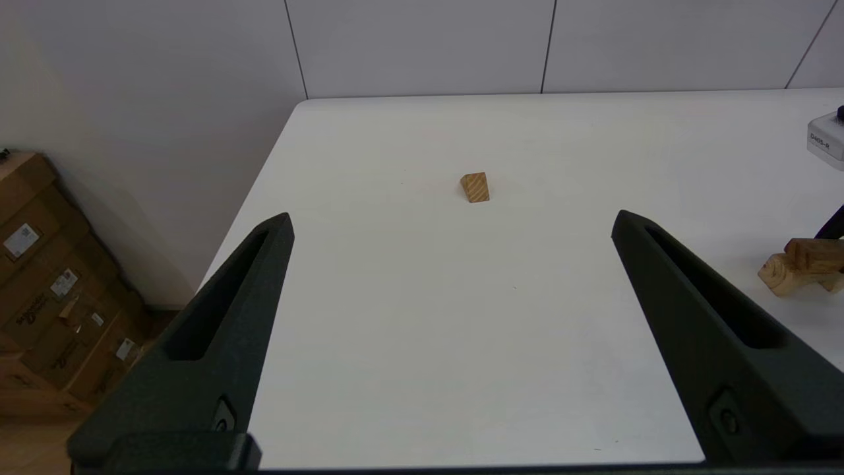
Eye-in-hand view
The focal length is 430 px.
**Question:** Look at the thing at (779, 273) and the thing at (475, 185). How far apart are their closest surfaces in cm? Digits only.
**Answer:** 28.0

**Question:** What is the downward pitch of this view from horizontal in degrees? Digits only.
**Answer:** 43

